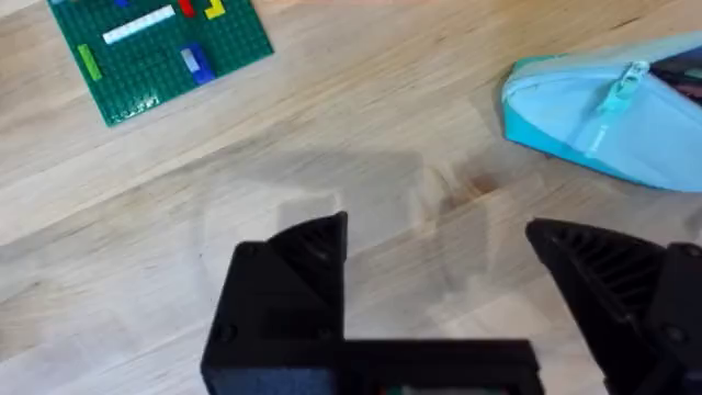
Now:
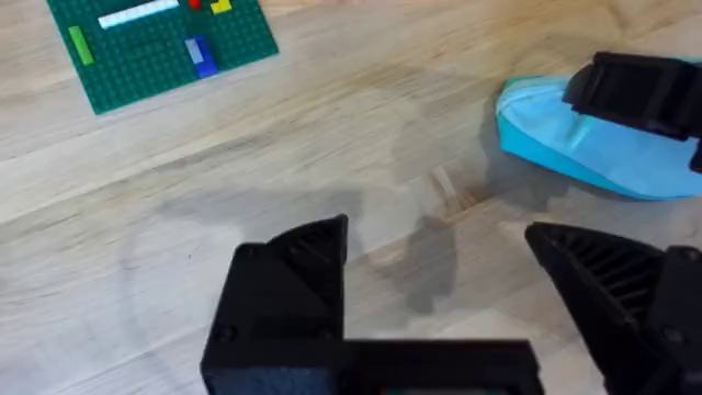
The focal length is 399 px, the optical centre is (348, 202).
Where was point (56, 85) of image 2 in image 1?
[71, 101]
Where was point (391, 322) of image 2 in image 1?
[393, 313]
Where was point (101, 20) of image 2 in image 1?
[105, 36]
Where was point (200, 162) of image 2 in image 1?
[205, 167]
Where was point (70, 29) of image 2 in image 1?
[79, 47]
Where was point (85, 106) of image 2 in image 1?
[98, 120]
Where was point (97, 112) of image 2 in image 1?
[109, 124]
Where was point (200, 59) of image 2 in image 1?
[196, 68]
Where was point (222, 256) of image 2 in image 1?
[230, 254]
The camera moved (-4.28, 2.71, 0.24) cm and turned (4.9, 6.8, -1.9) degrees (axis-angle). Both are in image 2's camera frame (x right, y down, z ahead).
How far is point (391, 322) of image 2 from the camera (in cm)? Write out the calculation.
In image 1: (393, 313)
Lens distortion: small
Without the rotation = (393, 313) rotated by (-4.9, -6.8, 1.9) degrees = (342, 351)
Disparity in x = 342 − 391 = -49 px
Pixels from centre = 342 − 348 = -6 px
Depth = (focal length × move right − pixels from centre × move ahead) / disparity = (399 × (-4.28) − (-6) × 0.24) / (-49) = (-1707.72 − (-1.44)) / (-49) = -1706.28 / (-49) = 34.8 cm
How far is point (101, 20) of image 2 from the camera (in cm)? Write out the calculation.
In image 1: (105, 36)
Lens distortion: small
Without the rotation = (105, 36) rotated by (-4.9, -6.8, 1.9) degrees = (50, 54)
Disparity in x = 50 − 101 = -51 px
Pixels from centre = 50 − 348 = -298 px
Depth = (focal length × move right − pixels from centre × move ahead) / disparity = (399 × (-4.28) − (-298) × 0.24) / (-51) = (-1707.72 − (-71.52)) / (-51) = -1636.2 / (-51) = 32.1 cm
